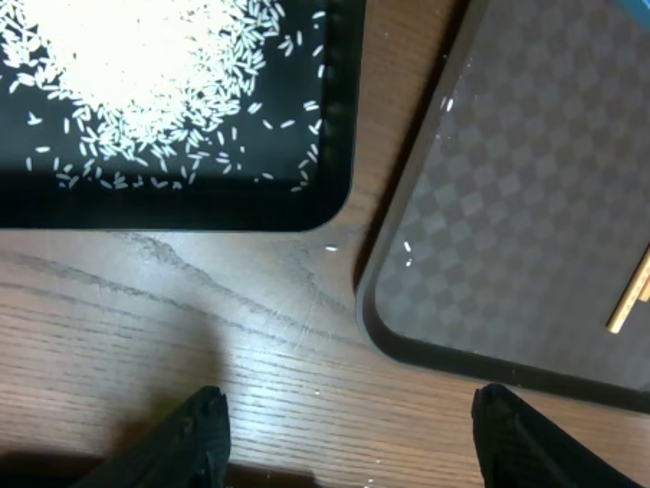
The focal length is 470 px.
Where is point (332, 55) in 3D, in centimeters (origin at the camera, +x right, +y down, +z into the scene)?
(0.4, -9.1, 22.6)

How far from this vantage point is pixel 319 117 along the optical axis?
239 millimetres

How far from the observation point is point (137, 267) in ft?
0.829

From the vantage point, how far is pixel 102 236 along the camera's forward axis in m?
0.245

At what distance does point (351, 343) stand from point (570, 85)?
0.642ft

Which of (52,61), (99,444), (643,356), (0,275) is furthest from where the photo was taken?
(643,356)

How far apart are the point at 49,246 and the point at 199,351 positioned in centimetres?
9.6

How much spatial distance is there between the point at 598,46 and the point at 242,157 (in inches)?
8.01

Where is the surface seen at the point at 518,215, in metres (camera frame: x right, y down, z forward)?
(0.116, -0.017, 0.275)

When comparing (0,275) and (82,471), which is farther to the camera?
(82,471)

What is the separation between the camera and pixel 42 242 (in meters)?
0.241

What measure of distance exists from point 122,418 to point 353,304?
0.153 metres

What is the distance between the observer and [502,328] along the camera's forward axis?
30.1cm

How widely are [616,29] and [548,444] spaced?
266mm

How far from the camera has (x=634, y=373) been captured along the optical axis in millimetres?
333

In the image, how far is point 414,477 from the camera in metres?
0.336

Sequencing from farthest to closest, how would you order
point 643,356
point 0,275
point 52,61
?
point 643,356 → point 0,275 → point 52,61

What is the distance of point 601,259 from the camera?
295 mm

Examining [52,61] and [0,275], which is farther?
[0,275]

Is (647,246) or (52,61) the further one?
(647,246)

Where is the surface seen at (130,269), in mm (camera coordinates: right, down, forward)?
(-103, 14, 253)

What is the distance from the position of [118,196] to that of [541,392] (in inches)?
11.41

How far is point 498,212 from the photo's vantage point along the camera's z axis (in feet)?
0.894
